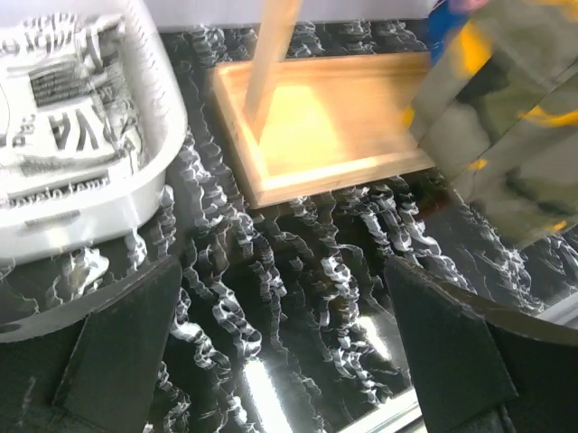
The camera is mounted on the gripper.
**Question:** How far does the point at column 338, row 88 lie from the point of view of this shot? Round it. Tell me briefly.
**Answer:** It's about 67 cm away.

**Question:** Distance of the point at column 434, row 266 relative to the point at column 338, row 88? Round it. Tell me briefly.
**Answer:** 37 cm

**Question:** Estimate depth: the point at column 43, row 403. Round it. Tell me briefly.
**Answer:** 7 cm.

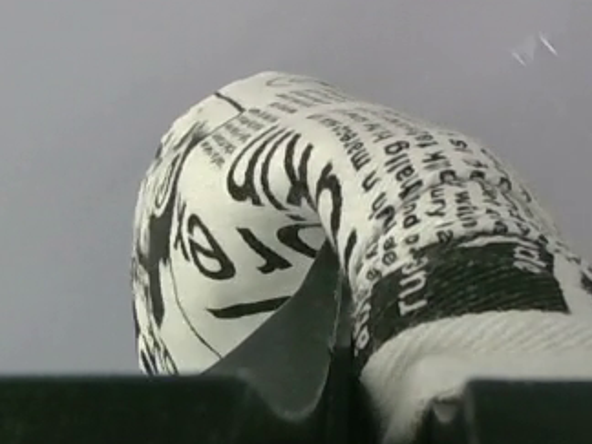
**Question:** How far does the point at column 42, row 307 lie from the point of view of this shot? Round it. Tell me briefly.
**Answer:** It's about 37 cm away.

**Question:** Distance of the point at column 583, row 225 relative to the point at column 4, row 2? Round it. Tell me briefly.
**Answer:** 42 cm

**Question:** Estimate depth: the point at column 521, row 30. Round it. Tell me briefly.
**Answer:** 42 cm.

